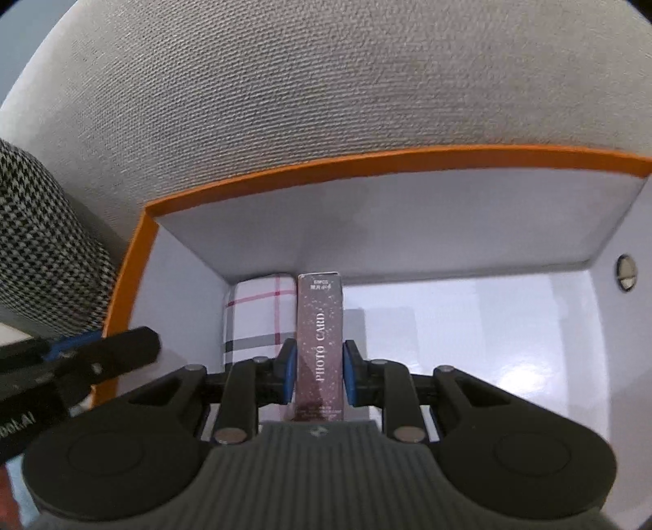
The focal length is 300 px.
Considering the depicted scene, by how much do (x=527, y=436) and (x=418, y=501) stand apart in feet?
0.09

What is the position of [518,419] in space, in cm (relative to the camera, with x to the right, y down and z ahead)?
(4.3, 3.2, 5.4)

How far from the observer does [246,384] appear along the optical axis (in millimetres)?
81

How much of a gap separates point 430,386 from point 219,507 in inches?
2.73

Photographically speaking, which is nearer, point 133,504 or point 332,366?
point 133,504

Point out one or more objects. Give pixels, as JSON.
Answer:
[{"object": "big grey sofa cushion", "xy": [346, 94]}]

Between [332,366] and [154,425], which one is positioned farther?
[332,366]

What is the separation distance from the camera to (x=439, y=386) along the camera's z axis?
81 mm

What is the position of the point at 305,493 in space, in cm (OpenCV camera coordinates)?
(-0.4, 3.5, 4.1)

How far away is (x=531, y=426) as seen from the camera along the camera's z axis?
0.05 m

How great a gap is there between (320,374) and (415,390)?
5.6 centimetres

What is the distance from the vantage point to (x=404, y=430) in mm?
59

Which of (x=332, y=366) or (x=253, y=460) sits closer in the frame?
(x=253, y=460)

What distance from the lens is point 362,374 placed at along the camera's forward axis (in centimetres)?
10.1

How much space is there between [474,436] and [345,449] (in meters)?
0.03

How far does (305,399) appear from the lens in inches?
4.77

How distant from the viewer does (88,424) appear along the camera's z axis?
1.88 inches

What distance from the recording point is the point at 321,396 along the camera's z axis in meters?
0.12
